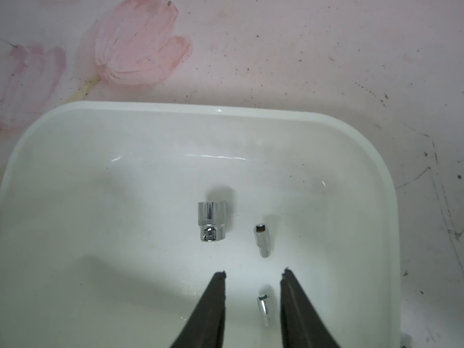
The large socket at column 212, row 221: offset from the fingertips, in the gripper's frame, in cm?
3.5 to the left; 2.6 down; 7.3 forward
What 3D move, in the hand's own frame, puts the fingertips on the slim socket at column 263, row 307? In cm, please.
1.0 to the right; 7.4 down; 3.2 forward
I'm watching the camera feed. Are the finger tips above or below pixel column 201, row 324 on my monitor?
above
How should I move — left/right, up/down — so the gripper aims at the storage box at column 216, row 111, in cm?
2.3 to the left; 6.4 up
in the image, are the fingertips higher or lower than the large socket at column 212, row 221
lower
